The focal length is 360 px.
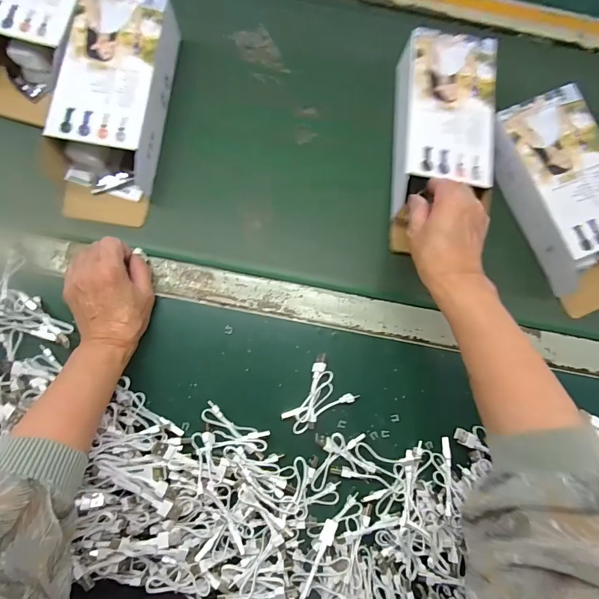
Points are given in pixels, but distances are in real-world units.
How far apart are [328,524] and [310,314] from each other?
0.224 meters

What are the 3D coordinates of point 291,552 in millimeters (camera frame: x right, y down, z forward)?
(-9, 262, 352)

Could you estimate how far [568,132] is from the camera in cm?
45.4

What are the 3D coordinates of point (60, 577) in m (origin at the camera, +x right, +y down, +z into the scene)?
(-0.163, 0.190, 0.221)

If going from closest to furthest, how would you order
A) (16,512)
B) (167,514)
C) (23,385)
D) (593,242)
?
(16,512) → (167,514) → (23,385) → (593,242)

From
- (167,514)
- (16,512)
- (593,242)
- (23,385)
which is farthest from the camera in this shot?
(593,242)

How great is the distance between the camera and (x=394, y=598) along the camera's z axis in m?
0.344

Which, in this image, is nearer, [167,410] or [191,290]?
[167,410]

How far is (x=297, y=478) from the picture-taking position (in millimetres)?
360

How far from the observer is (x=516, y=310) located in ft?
1.877

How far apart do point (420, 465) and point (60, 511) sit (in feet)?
1.111

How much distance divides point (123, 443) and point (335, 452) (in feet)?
0.698

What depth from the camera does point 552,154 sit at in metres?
0.448

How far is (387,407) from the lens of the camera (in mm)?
404

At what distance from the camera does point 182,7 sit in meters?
0.474

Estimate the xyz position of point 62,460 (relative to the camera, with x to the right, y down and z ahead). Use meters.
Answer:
(-0.173, 0.118, 0.245)

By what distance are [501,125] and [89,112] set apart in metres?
0.458

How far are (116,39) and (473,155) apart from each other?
1.361 ft

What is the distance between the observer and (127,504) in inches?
12.34

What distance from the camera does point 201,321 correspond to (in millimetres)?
399

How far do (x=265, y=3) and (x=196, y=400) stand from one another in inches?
20.23

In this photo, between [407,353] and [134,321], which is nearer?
[134,321]

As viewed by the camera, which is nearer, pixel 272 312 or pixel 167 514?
pixel 167 514
